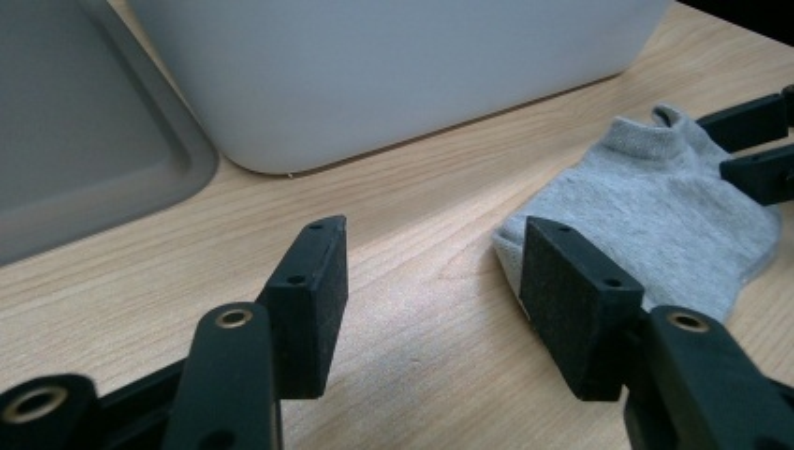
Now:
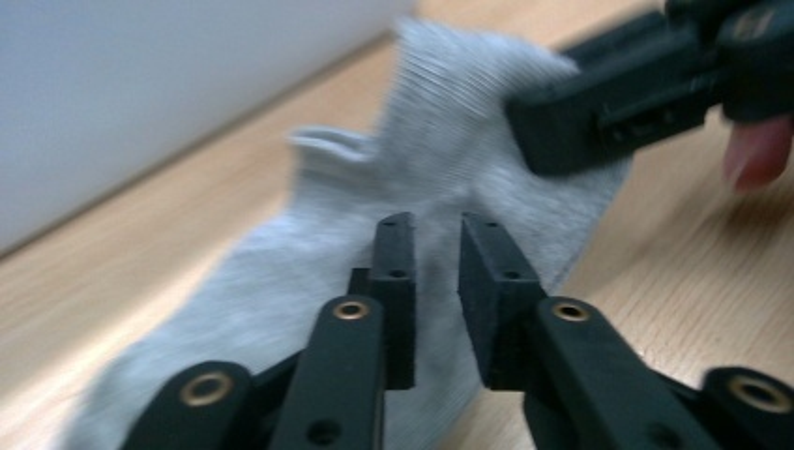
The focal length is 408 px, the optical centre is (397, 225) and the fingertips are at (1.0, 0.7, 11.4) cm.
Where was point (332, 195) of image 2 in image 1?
[655, 120]
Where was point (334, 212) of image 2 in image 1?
[657, 142]
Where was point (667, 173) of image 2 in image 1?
out of view
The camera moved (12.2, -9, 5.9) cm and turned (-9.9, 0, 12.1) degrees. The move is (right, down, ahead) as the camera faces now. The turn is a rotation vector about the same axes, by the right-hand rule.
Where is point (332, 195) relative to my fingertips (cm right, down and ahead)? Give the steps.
Same point in image 1: (655, 120)
Lens distortion: small
Without the rotation = (655, 120) rotated by (9.9, 0, -12.1) degrees = (637, -17)
Parallax in x = 637 - 332 = 305 px
Pixels from centre = 637 - 397 = 240 px
Depth = (focal length · move right - pixels from centre · move ahead) / parallax = (408 · 12.2 - 240 · 5.9) / 305 = (4977.6 - 1416) / 305 = 3561.6 / 305 = 11.7 cm
Right of the camera = (x - centre x) · depth / focal length = (332 - 397) · 11.7 / 408 = -1.9 cm
Down from the camera = (y - centre y) · depth / focal length = (195 - 225) · 11.7 / 408 = -0.9 cm
From the fingertips = (right, down, depth) - fingertips = (-1.9, -0.9, 11.7) - (1.0, 0.7, 11.4) = (-2.9, -1.6, 0.3) cm
Between the fingers? maybe
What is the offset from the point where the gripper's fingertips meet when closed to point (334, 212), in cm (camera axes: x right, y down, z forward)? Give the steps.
Same point in image 1: (657, 142)
Lens distortion: small
Without the rotation = (657, 142) rotated by (9.9, 0, -12.1) degrees = (641, 8)
Parallax in x = 641 - 334 = 307 px
Pixels from centre = 641 - 397 = 244 px
Depth = (focal length · move right - pixels from centre · move ahead) / parallax = (408 · 12.2 - 244 · 5.9) / 307 = (4977.6 - 1439.6) / 307 = 3538 / 307 = 11.5 cm
Right of the camera = (x - centre x) · depth / focal length = (334 - 397) · 11.5 / 408 = -1.8 cm
Down from the camera = (y - centre y) · depth / focal length = (212 - 225) · 11.5 / 408 = -0.4 cm
From the fingertips = (right, down, depth) - fingertips = (-1.8, -0.4, 11.5) - (1.0, 0.7, 11.4) = (-2.8, -1.1, 0.1) cm
Between the fingers? maybe
